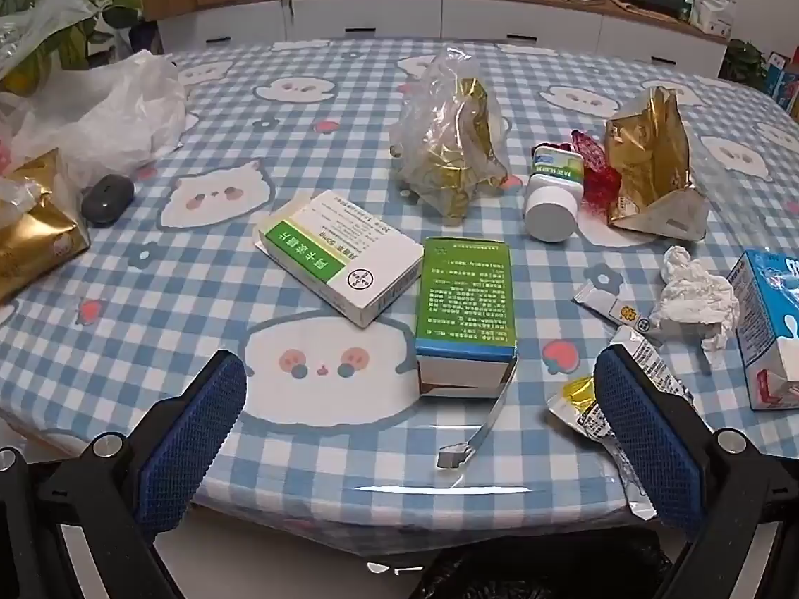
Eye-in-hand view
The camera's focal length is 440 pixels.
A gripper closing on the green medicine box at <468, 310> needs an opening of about 0.05 metres.
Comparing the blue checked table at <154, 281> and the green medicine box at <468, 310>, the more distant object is the blue checked table.
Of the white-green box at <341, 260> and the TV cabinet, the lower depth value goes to the white-green box.
